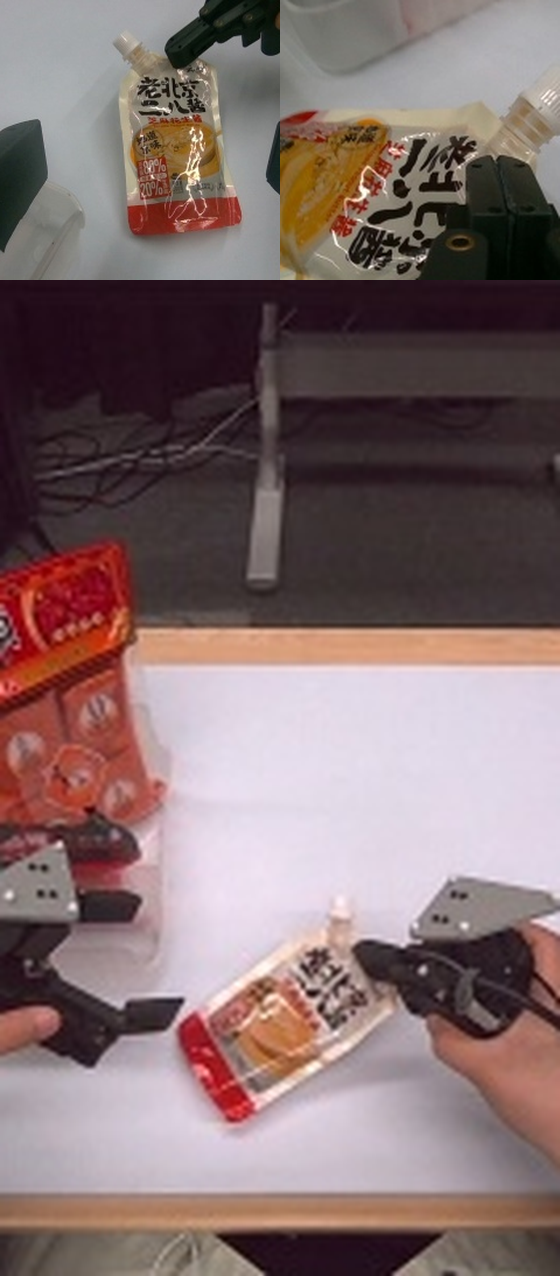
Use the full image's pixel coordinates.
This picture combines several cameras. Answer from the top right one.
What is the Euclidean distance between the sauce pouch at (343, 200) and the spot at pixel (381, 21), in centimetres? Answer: 13.0
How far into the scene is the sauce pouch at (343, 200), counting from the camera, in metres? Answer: 0.134
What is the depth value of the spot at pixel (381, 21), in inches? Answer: 8.8
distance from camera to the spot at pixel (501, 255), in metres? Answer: 0.075
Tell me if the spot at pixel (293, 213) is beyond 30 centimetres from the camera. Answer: no
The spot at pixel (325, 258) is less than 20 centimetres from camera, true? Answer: yes
